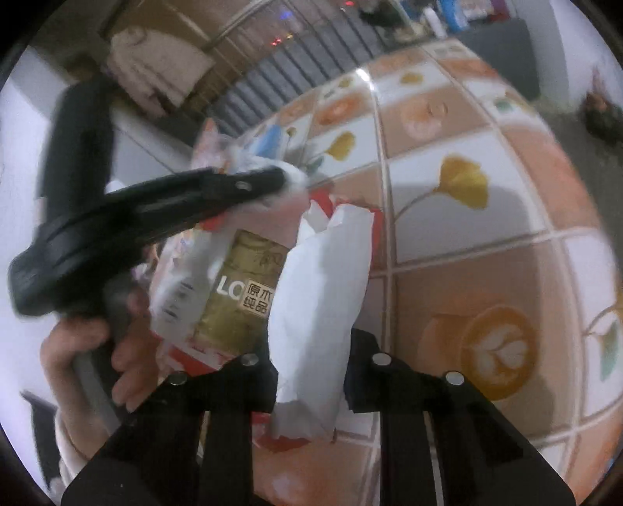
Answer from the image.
Of the spot at <323, 123> and the spot at <473, 134>, which one is farther from the camera?
=> The spot at <323, 123>.
If I'm looking through this camera, how far away is the spot at <432, 76> (centimeters)?
=> Approximately 19.3 centimeters.
depth from camera for the spot at <392, 245>
[centimeters]
=> Approximately 14.0 centimeters.
What is the distance between the camera and the spot at <301, 377> (centimeters)?
=> Approximately 7.1 centimeters.
Camera-to-spot at <399, 293> range (centimeters)?
=> Approximately 12.4 centimeters.
From where this photo was taken, how far away is the spot at <254, 86> (centimeters)?
=> Approximately 177.9 centimeters.
